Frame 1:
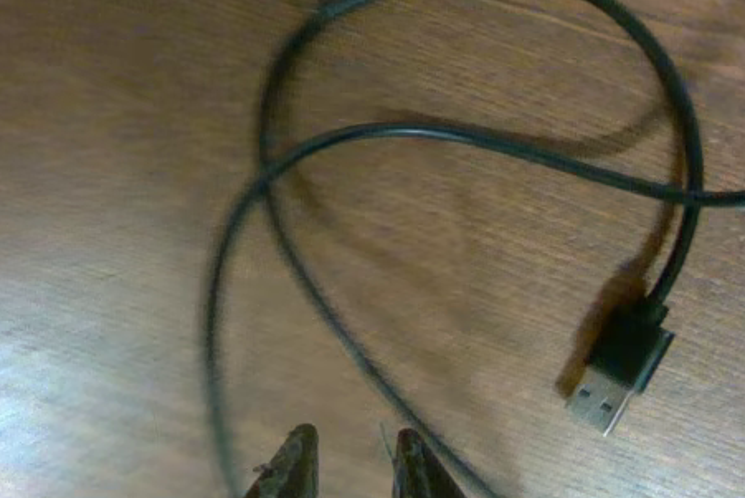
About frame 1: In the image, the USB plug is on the right.
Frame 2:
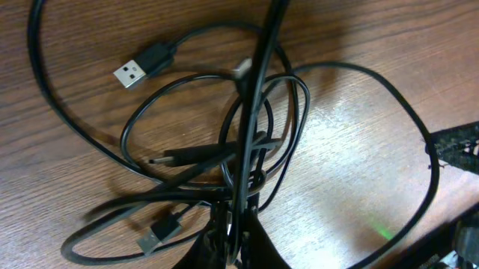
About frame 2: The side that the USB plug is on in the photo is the left.
